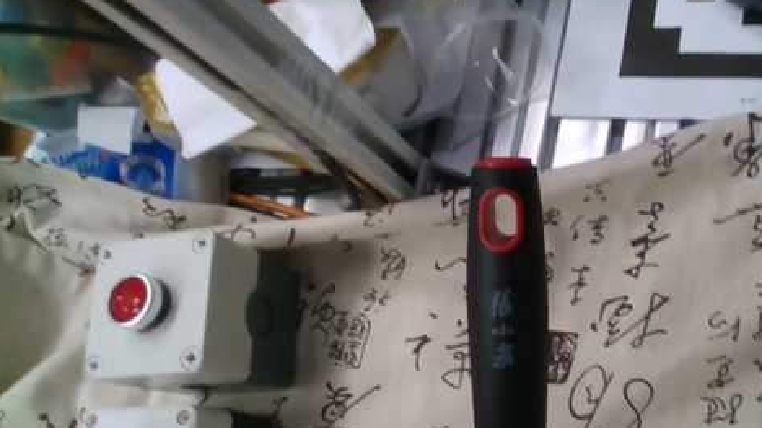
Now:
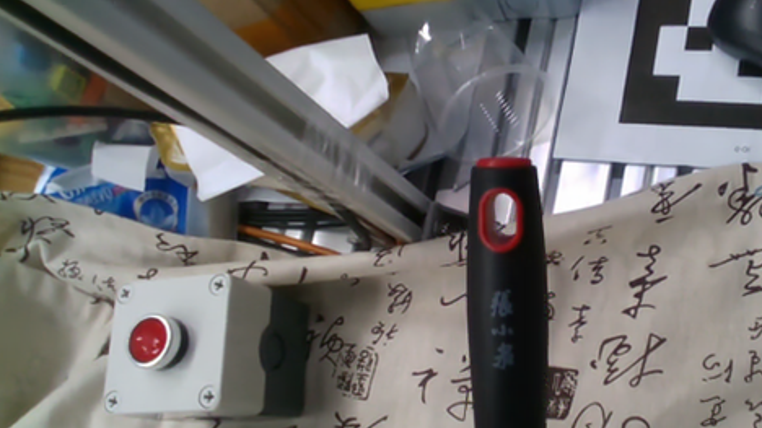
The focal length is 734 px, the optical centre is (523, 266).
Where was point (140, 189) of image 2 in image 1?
[126, 153]
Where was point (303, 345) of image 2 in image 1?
[294, 314]
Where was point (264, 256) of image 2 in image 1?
[253, 220]
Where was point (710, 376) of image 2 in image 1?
[717, 335]
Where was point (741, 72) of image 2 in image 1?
[746, 21]
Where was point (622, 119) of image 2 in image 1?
[622, 73]
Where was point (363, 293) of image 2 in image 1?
[356, 259]
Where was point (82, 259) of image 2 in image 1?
[68, 226]
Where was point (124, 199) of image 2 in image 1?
[111, 164]
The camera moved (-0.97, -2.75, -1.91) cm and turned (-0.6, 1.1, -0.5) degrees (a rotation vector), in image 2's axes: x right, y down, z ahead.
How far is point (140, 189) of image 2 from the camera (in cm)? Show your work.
In image 1: (126, 153)
Lens distortion: small
Corrected for the turn = (126, 153) rotated by (0.6, -1.1, 0.5) degrees = (108, 140)
Parallax in y = 140 - 189 = -49 px
Pixels from centre = 140 - 266 = -126 px
Depth = (focal length * move down - pixels from centre * move ahead) / parallax = (734 * (-2.75) - (-126) * (-1.91)) / (-49) = (-2018.5 - 240.66) / (-49) = -2259.16 / (-49) = 46.1 cm
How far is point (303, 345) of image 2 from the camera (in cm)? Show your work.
In image 1: (294, 314)
Lens distortion: small
Corrected for the turn = (294, 314) rotated by (0.6, -1.1, 0.5) degrees = (278, 304)
Parallax in y = 304 - 345 = -41 px
Pixels from centre = 304 - 266 = 38 px
Depth = (focal length * move down - pixels from centre * move ahead) / parallax = (734 * (-2.75) - 38 * (-1.91)) / (-41) = (-2018.5 - (-72.58)) / (-41) = -1945.92 / (-41) = 47.5 cm
